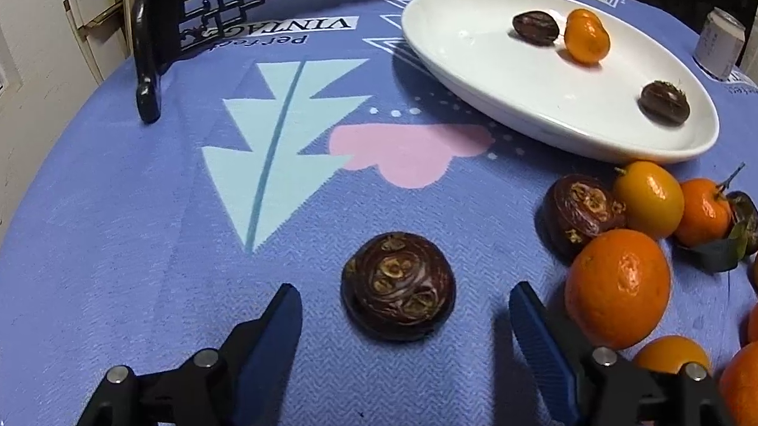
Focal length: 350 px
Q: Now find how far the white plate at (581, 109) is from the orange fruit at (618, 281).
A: 14.7 cm
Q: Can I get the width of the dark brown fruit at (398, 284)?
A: 3.9 cm
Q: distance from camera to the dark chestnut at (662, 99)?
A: 19.0 cm
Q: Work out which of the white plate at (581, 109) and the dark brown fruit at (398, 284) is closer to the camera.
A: The dark brown fruit
